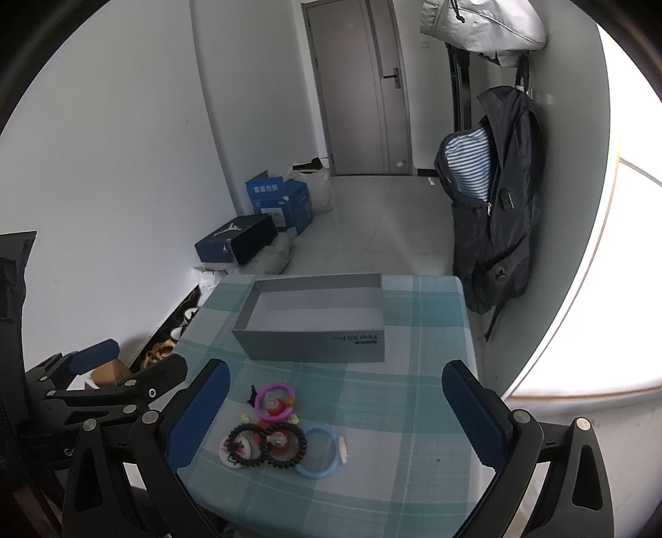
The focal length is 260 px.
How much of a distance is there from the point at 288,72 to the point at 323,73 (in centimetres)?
45.8

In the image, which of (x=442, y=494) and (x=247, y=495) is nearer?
(x=442, y=494)

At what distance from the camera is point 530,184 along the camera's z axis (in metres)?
0.323

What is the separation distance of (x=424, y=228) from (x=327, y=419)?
1359mm

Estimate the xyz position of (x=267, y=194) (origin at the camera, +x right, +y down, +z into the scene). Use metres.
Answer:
(-0.412, -0.538, 1.381)

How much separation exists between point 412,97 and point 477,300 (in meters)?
2.154

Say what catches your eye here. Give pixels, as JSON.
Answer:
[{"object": "blue ring", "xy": [320, 455]}, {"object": "purple ring", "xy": [274, 401]}]

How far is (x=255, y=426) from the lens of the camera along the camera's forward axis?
0.242 meters

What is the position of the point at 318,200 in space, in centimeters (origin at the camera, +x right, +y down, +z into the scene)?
(-13.0, -58.3, 164.2)

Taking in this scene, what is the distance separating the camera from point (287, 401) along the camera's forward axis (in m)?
0.261

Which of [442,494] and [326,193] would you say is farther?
[326,193]

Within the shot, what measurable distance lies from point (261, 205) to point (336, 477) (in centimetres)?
148.8

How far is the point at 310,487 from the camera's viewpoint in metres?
0.193

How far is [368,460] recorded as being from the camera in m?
0.210

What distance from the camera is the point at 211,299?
0.443m

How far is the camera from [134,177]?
2.369ft

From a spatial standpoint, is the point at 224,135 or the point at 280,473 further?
the point at 224,135

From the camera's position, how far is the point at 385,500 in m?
0.174
